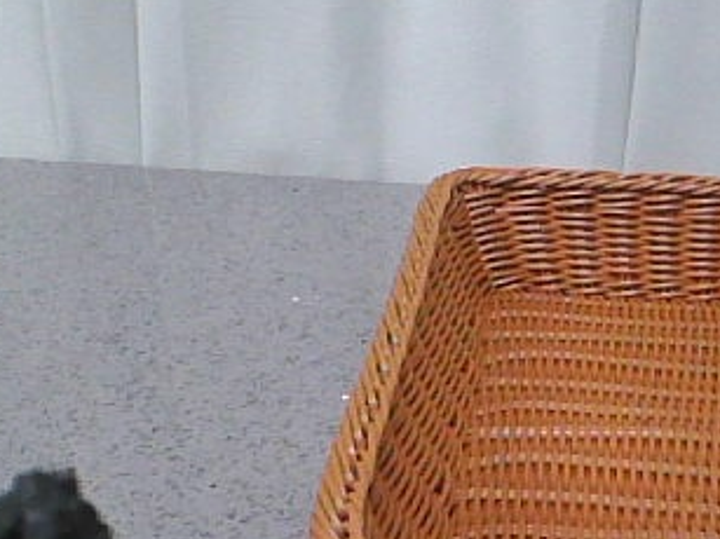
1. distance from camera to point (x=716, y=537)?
roughly 40.5 cm
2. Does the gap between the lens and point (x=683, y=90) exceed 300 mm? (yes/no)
yes
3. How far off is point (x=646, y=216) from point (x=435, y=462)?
roughly 22.1 cm
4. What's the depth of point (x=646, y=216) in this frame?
roughly 58.0 cm
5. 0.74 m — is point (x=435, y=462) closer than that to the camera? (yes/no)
yes
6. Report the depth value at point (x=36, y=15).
roughly 75.1 cm
